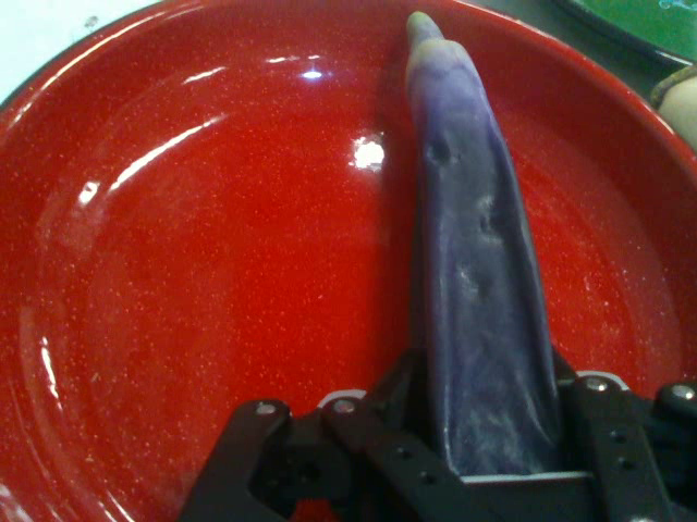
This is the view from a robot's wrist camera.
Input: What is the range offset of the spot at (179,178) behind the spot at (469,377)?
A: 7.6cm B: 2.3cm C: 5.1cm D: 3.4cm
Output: A
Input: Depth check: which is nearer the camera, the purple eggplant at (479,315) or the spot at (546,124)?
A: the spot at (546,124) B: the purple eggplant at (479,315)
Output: B
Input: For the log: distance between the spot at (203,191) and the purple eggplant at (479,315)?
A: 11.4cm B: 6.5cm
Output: A
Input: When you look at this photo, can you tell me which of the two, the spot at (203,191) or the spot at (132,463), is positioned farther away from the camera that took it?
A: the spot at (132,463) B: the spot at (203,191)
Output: B
